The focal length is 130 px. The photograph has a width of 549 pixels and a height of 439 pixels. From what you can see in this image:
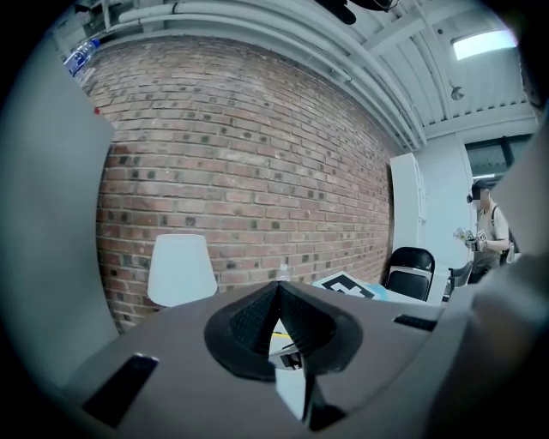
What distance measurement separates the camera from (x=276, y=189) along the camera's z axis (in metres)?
0.602

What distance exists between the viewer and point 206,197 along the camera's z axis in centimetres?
47.8

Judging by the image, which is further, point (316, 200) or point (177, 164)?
point (316, 200)

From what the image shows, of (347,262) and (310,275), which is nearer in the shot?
(310,275)

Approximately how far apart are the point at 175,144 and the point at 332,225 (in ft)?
2.971

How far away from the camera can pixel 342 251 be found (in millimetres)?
791

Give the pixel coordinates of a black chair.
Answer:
(410, 270)

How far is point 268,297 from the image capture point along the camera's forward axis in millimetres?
90

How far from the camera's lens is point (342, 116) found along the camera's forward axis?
0.847 m

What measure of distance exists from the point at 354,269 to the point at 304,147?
0.926 metres

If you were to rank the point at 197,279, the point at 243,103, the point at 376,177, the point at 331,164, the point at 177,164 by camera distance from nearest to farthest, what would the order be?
1. the point at 197,279
2. the point at 177,164
3. the point at 243,103
4. the point at 331,164
5. the point at 376,177

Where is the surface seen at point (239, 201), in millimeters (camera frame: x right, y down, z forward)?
(-153, -66, 532)

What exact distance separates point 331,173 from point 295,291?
814 mm

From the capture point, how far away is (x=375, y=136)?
108.1 centimetres

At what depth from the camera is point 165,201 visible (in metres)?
0.410

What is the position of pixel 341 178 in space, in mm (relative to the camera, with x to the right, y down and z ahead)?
(443, -254, 794)

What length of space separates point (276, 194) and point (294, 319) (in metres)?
0.552

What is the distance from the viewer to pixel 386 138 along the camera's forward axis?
1.247m
